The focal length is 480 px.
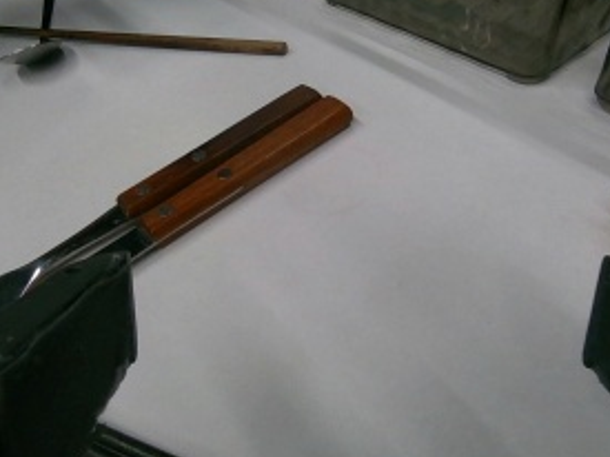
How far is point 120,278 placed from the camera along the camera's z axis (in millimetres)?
84

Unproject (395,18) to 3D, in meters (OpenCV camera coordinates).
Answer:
(0.047, -0.109, 0.250)

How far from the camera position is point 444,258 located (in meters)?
0.158

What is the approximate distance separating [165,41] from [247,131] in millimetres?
122

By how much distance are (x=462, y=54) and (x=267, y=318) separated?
159mm

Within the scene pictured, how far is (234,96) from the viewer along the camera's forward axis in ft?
0.791

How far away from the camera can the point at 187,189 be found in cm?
18.7

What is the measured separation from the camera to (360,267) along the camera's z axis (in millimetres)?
162

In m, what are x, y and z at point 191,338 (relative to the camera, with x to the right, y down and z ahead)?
(-0.036, 0.035, 0.155)

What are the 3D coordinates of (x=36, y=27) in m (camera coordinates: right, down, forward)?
(-0.190, -0.142, 0.342)

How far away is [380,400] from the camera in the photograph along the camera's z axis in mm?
132

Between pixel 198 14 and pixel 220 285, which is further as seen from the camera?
pixel 198 14

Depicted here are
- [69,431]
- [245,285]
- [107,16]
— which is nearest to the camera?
[69,431]

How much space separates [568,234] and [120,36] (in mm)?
275

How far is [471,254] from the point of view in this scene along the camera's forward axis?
158 mm

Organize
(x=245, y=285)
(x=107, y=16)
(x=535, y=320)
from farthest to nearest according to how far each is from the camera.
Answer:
(x=107, y=16)
(x=245, y=285)
(x=535, y=320)

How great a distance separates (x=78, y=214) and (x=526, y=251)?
0.573 ft

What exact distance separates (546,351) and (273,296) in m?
0.083

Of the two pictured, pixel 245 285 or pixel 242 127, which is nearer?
pixel 245 285

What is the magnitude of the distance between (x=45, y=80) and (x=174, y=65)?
8.2 cm

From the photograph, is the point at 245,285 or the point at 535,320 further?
the point at 245,285

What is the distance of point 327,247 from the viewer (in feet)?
0.557

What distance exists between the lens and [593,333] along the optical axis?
8.1 centimetres
